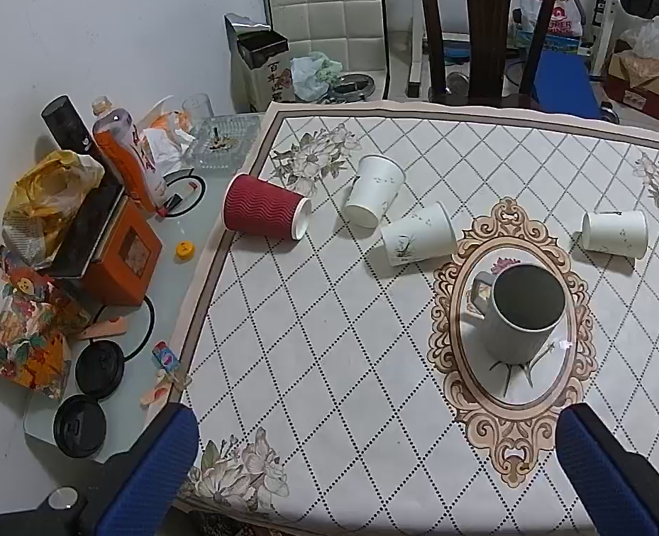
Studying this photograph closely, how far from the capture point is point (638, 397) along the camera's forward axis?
418 millimetres

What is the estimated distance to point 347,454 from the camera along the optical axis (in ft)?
1.48

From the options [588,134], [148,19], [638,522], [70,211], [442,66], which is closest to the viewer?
[638,522]

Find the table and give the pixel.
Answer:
(300, 337)

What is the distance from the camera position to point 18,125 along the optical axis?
0.52 metres

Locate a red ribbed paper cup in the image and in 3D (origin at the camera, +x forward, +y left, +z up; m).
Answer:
[264, 207], at (0.591, 0.089, 0.082)

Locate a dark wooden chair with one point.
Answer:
(484, 18)

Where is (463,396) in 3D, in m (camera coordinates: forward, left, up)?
(0.467, -0.152, -0.147)

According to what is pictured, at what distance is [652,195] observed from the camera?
0.59m

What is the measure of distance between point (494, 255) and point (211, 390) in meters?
0.41

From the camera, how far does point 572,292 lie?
515 mm

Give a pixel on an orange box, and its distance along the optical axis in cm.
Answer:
[115, 252], 55.5 cm

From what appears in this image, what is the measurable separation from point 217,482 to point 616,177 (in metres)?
0.76

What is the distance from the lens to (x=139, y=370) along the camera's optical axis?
1.825 ft

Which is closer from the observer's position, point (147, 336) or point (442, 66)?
point (147, 336)

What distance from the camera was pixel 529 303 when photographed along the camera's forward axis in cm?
44.6

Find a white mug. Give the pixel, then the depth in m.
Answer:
(520, 310), 0.452 m

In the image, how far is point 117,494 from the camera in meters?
0.08

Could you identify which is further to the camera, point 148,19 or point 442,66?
point 442,66

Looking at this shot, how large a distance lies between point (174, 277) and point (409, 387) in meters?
0.39

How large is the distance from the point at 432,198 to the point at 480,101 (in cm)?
86.5

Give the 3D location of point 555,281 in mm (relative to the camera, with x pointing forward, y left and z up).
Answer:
(424, -241, -14)
